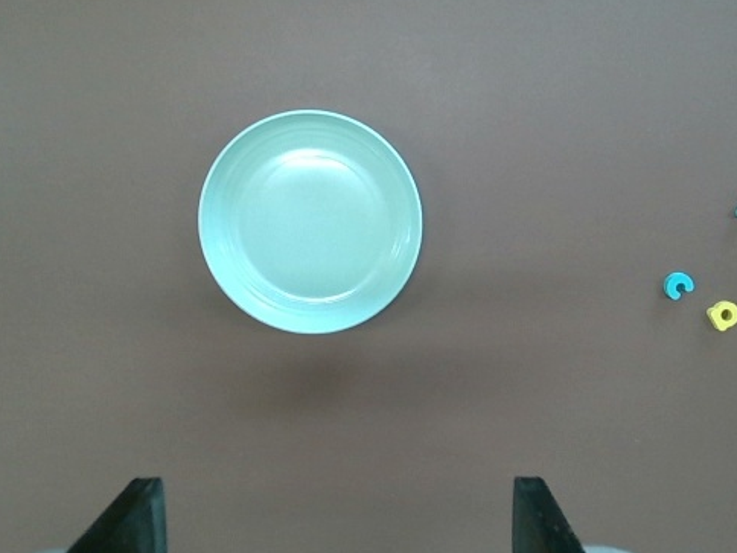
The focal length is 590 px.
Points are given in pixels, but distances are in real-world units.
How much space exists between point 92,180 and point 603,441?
1.801ft

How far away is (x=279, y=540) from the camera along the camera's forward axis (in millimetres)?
606

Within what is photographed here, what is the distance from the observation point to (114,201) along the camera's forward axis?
547 mm

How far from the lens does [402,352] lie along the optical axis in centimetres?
56.7

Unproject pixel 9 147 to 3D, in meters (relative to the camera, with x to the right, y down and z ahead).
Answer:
(-0.329, -0.119, 0.540)

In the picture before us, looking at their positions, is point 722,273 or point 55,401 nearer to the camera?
point 722,273

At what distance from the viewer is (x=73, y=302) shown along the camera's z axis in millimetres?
566

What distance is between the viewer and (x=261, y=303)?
1.792 feet

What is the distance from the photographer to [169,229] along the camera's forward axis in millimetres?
551

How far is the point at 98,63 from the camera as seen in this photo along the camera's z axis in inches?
20.66

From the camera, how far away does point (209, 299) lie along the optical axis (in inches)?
22.13

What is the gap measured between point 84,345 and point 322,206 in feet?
0.880

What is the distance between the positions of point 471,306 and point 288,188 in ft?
0.665

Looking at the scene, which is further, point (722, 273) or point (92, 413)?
point (92, 413)

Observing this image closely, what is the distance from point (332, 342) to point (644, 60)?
0.382 metres

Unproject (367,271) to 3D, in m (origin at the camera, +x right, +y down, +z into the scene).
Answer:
(0.000, -0.004, 0.546)

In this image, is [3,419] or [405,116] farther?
[3,419]

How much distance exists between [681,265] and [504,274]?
6.56 inches

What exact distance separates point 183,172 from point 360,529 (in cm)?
39.2

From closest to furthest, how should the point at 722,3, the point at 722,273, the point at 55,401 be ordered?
the point at 722,3
the point at 722,273
the point at 55,401

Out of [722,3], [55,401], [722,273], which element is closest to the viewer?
[722,3]

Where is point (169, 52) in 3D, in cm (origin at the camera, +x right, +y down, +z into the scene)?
(-17.7, -19.9, 52.2)

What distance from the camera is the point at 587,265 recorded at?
0.548 metres
